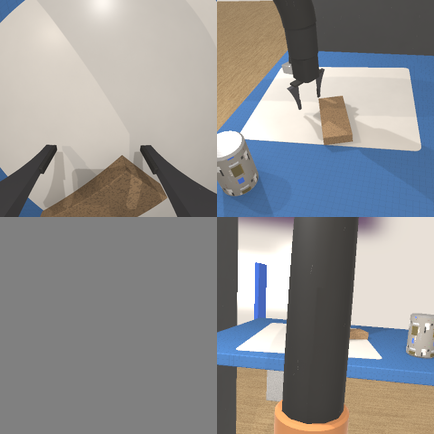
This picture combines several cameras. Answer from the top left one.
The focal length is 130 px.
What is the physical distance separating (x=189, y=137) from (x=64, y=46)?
0.144 m

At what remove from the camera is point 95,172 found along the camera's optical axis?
109 mm

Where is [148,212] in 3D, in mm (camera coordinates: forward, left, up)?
(131, -61, -147)

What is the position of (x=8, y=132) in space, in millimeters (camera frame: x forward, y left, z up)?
(96, 100, -24)

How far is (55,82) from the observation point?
91 mm

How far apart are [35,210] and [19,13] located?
0.850 feet

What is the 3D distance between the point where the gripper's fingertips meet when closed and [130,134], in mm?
31

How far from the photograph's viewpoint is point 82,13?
8.1cm

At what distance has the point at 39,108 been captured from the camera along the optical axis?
94 millimetres

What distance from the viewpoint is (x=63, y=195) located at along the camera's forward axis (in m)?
0.115

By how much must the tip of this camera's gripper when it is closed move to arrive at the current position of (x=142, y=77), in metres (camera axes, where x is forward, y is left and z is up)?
(0.006, -0.034, 0.054)

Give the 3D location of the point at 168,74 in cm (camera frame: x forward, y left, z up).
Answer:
(9.5, -5.1, 2.8)

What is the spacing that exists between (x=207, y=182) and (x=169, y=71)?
183mm

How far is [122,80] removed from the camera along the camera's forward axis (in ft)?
0.309

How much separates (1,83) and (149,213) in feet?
0.814

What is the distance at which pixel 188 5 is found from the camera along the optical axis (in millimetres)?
82

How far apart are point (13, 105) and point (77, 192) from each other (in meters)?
0.108

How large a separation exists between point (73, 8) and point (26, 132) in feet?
0.389

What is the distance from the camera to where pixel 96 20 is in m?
0.083

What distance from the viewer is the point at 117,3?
0.080 metres
